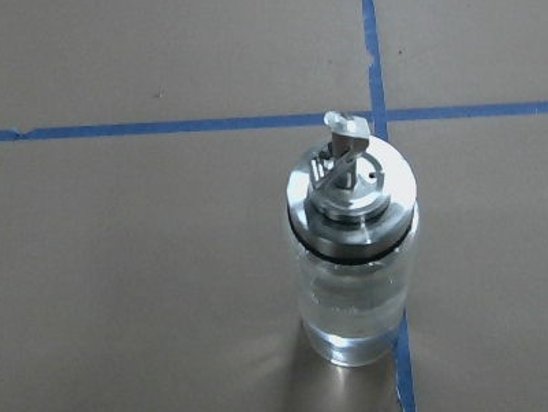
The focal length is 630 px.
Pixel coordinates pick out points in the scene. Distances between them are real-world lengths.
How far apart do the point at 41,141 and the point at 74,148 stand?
27 millimetres

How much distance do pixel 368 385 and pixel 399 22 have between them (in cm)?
28.5

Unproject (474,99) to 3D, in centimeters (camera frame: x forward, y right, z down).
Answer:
(45.1, 14.6, -7.8)

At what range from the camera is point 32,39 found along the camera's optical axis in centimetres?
52.3

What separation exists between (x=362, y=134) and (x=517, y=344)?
0.21 m

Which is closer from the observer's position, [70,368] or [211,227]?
[70,368]

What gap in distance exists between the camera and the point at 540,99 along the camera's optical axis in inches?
17.53

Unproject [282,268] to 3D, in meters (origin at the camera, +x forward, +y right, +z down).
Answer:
(0.402, 0.005, 0.040)

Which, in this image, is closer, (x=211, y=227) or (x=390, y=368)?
(x=390, y=368)

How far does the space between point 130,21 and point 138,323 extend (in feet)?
0.85

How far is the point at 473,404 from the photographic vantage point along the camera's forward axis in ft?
1.15

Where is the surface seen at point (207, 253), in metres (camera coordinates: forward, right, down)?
(0.412, -0.043, 0.031)

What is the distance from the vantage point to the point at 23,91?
1.628ft

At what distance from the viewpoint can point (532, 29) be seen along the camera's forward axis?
47.7cm

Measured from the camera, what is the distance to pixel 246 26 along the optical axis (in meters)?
0.51

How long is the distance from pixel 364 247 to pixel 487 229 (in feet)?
0.66

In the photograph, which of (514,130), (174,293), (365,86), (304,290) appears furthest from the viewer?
(365,86)

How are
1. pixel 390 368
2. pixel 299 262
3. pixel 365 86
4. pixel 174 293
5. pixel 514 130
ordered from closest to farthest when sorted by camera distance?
pixel 299 262, pixel 390 368, pixel 174 293, pixel 514 130, pixel 365 86

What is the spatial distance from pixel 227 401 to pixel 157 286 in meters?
0.09

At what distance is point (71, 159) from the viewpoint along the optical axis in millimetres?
459

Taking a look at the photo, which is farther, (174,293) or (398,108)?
(398,108)

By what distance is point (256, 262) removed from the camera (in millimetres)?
405

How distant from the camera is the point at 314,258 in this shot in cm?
23.4
